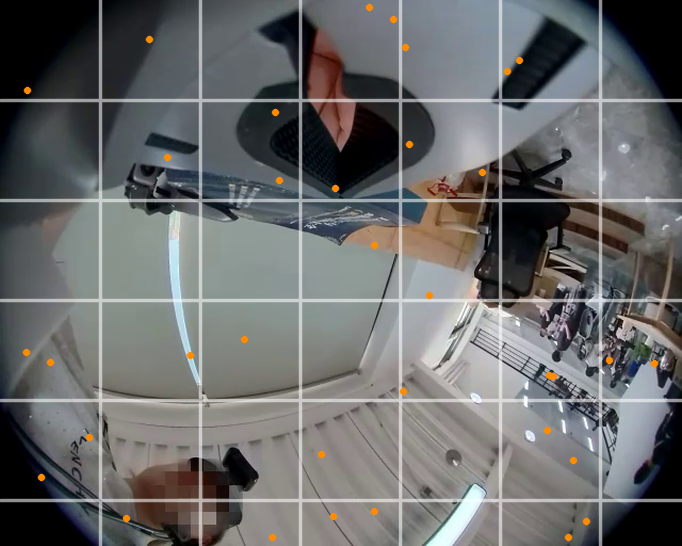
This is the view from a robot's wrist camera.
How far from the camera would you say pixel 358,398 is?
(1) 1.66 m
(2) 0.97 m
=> (1) 1.66 m
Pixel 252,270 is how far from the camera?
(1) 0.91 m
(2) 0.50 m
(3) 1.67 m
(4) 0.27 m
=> (1) 0.91 m
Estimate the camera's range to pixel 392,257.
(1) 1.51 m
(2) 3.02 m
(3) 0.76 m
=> (1) 1.51 m
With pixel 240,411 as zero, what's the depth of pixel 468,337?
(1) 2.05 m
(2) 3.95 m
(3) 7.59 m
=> (2) 3.95 m
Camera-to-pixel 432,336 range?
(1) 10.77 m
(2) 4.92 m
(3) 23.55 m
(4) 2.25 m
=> (4) 2.25 m
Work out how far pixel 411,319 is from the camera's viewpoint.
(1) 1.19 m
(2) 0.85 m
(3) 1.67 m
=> (3) 1.67 m
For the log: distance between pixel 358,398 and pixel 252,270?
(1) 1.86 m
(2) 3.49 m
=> (1) 1.86 m
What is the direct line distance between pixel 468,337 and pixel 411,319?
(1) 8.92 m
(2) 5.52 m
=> (2) 5.52 m
